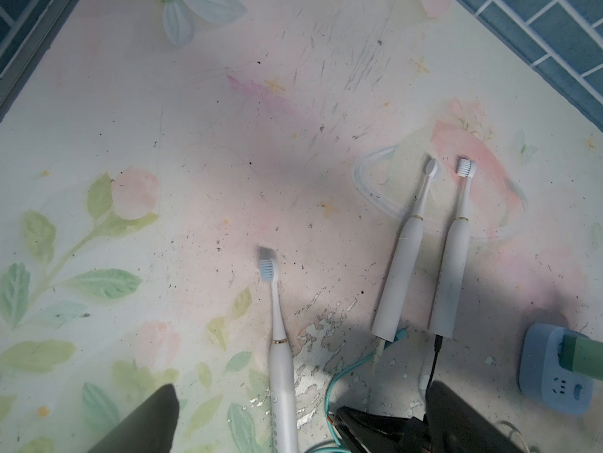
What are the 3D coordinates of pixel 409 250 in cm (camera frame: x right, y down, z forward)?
(12.7, 2.8, 29.5)

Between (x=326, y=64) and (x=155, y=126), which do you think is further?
(x=326, y=64)

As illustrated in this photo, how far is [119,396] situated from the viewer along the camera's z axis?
0.216 m

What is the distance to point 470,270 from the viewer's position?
0.329 meters

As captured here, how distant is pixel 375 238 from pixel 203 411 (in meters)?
0.244

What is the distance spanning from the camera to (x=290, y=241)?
27.0 cm

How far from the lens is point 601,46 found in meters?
0.369

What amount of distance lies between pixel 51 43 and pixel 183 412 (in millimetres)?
336

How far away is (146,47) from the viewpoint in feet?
0.844

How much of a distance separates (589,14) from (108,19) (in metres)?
0.569

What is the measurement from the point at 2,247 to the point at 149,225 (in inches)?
4.34

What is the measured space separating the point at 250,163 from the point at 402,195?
184mm

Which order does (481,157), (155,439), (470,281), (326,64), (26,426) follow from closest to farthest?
(155,439), (26,426), (326,64), (470,281), (481,157)

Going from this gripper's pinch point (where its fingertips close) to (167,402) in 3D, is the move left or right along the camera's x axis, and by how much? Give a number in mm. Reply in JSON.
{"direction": "left", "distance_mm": 45}

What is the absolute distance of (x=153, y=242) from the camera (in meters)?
0.237

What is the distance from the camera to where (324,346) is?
0.268 m

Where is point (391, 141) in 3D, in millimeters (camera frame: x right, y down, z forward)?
(110, -96, 317)

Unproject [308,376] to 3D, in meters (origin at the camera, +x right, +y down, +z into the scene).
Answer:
(0.007, 0.149, 0.260)

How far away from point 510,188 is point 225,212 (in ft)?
1.268

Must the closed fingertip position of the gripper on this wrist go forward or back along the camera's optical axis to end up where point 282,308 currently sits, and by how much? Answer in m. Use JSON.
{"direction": "forward", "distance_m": 0.169}

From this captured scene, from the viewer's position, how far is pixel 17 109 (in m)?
0.225

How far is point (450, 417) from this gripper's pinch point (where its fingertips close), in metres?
0.049

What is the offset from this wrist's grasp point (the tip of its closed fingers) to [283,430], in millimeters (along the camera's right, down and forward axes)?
(-17, 124, 136)

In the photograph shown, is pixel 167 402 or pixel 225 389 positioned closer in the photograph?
pixel 167 402

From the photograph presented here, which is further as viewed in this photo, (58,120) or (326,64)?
(326,64)

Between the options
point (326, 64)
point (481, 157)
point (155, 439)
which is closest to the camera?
point (155, 439)

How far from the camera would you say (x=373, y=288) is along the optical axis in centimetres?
29.0
